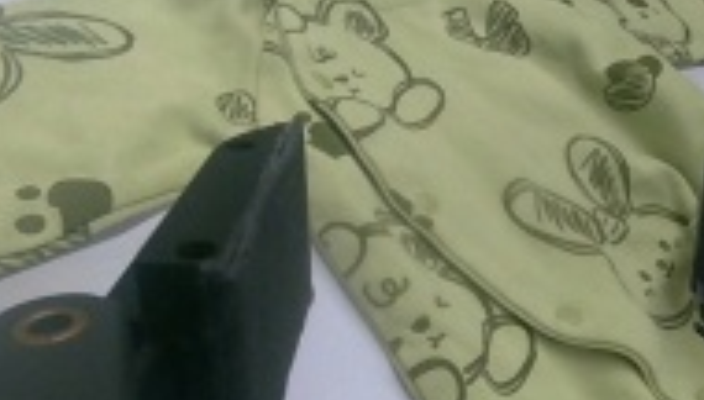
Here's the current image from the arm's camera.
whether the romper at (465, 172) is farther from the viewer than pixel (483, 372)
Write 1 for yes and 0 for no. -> 1
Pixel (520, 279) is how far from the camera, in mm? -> 274 millimeters
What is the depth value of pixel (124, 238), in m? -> 0.24 meters
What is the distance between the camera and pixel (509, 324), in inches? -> 10 inches
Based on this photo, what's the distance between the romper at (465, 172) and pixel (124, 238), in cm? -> 13 centimeters
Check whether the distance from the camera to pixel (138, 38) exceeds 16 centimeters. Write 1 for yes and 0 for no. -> 1
